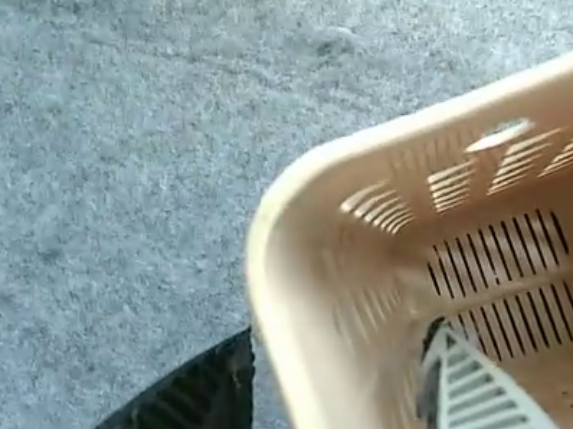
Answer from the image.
[request] How far does point (228, 84) lie from the point of view of this shot? I need it in centimeters. No need to be exact.
[reply] around 26 centimeters
[request] Could you tell me how far apart point (170, 363) and point (17, 271) really are? I need it in centimeters. No need to be exact.
[reply] around 8 centimeters
[request] Distance of point (362, 13) from the lens? I need it in centimeters. No need to be exact.
[reply] around 25 centimeters
[request] What's the camera depth reading for point (71, 187)? I need it in centimeters. No need to be exact.
[reply] around 28 centimeters
[request] What is the distance between the camera and point (304, 146)? I need it in centimeters. No need to be exact.
[reply] around 25 centimeters
[request] Point (12, 369) — depth? I need it in centimeters. No need to be exact.
[reply] around 28 centimeters
[request] Distance of point (17, 271) from the lens? I need it in centimeters. No need to be exact.
[reply] around 28 centimeters
